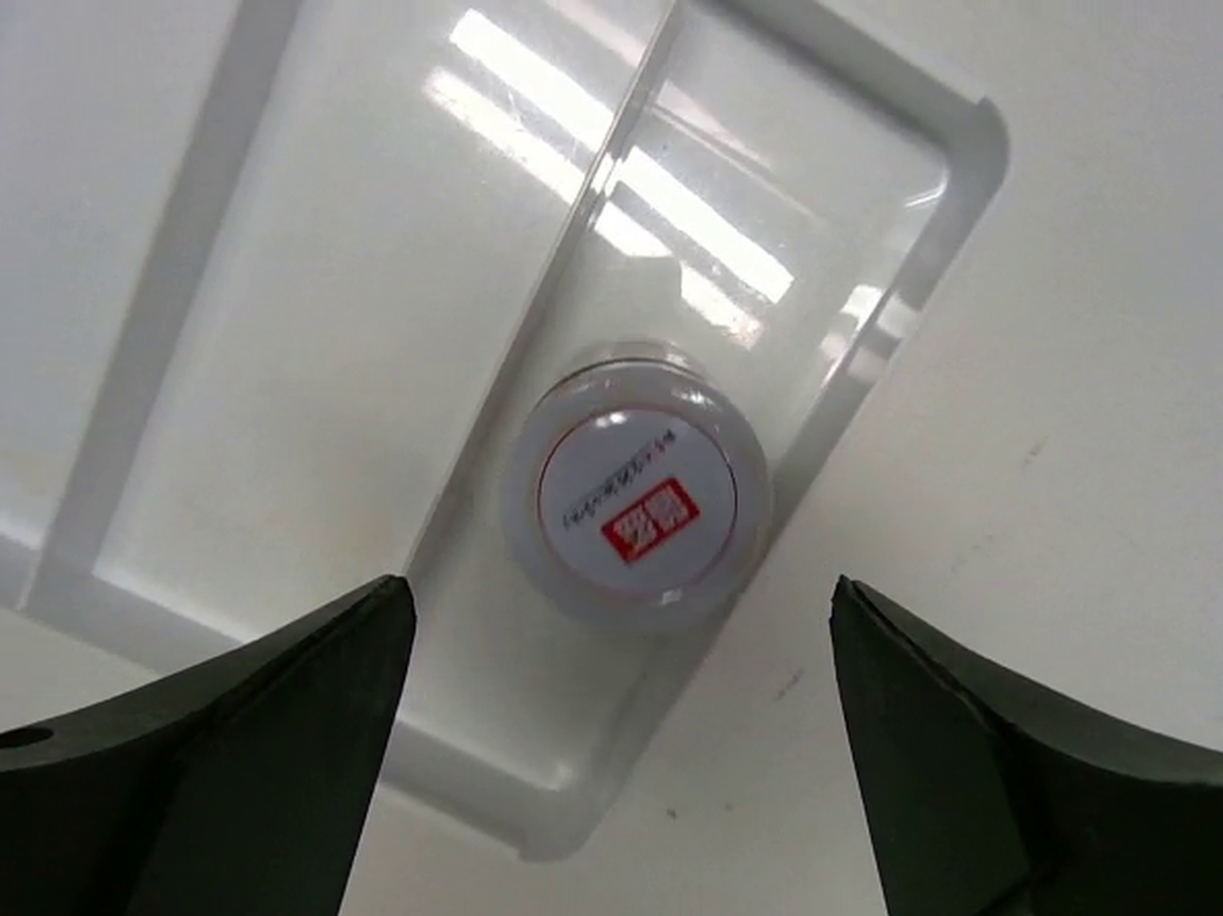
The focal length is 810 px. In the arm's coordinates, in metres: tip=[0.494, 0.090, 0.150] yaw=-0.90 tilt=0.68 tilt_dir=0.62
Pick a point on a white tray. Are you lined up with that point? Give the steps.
White tray: at (410, 204)
Spot straight below the gripper: (621, 550)
Offset right in the picture ~ -0.066 m
Offset up in the picture ~ 0.088 m
Picture right, in the arm's axes = (cos(yaw), sin(yaw)) = (cos(-0.90), sin(-0.90)) = (0.622, -0.783)
Picture up, in the arm's axes = (-sin(yaw), cos(yaw)) = (0.783, 0.622)
Move = offset right * picture right + offset up * picture up = -0.066 * (0.622, -0.783) + 0.088 * (0.783, 0.622) = (0.028, 0.106) m
Target = tip + move = (0.494, 0.090) + (0.028, 0.106) = (0.522, 0.196) m
Distance to move = sqrt(0.028**2 + 0.106**2) = 0.110 m
Lined up (within 0.02 m)? 0.110 >= 0.02, so no
